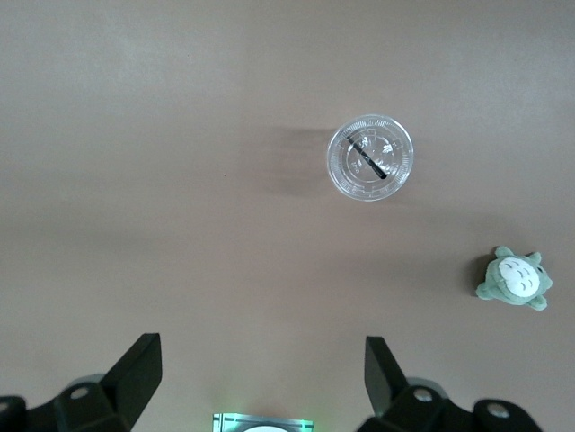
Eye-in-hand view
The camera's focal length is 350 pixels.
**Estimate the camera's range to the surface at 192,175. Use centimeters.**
The camera is 54.3 cm from the surface at 192,175.

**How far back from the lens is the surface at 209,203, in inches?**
About 21.9 in.

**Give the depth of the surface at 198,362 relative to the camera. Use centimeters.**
I'd say 63.9 cm.

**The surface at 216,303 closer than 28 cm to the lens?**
No

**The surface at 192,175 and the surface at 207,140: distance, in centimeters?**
It comes to 5.9 cm.

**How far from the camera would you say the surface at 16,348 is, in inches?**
The depth is 24.9 in.

